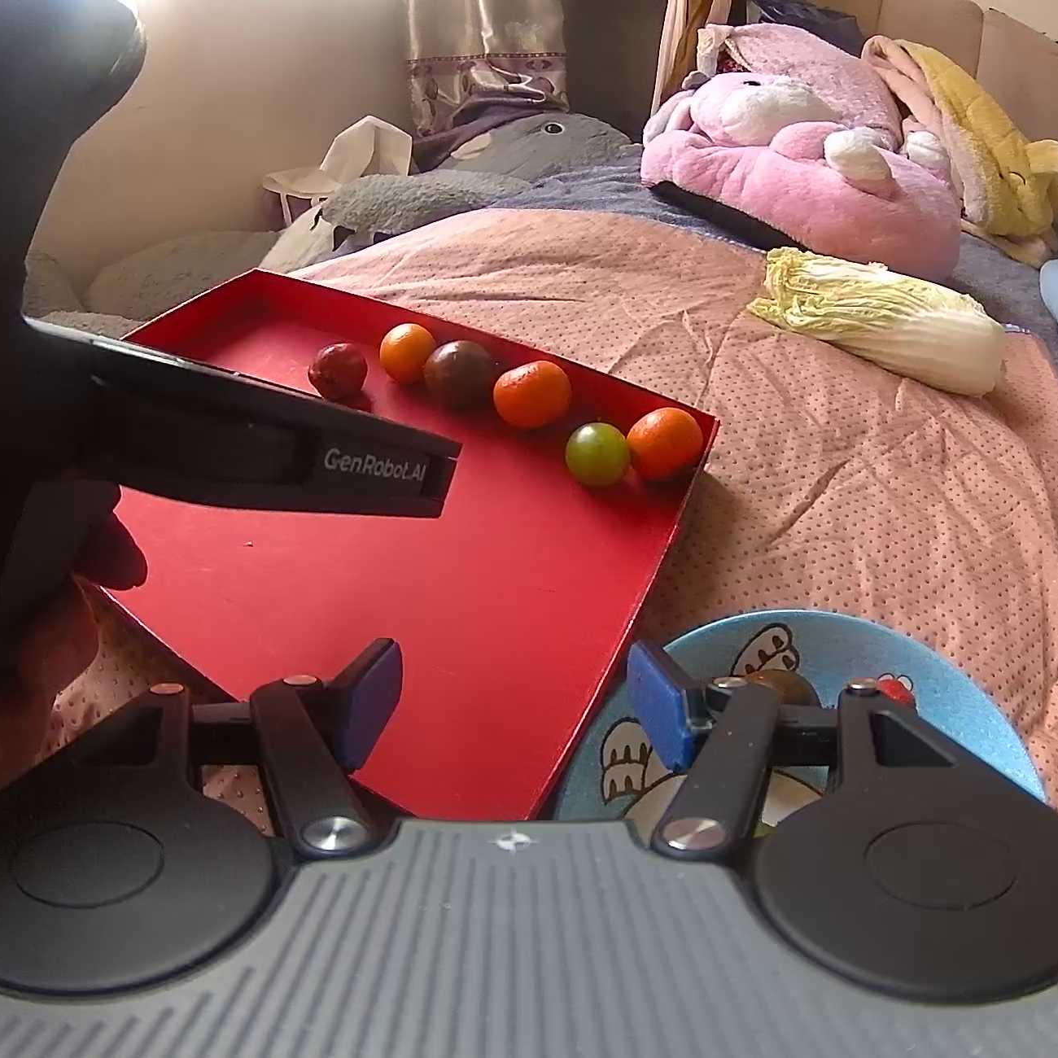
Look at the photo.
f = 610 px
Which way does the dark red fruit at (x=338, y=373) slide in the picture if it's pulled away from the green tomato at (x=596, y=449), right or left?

left

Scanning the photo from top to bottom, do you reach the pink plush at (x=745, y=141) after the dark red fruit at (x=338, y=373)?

no

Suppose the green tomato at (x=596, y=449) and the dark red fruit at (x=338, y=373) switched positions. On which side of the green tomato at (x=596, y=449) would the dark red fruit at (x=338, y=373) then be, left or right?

right

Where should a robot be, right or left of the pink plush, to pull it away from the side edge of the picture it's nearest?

left

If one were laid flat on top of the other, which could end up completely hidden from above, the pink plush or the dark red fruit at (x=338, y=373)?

the dark red fruit

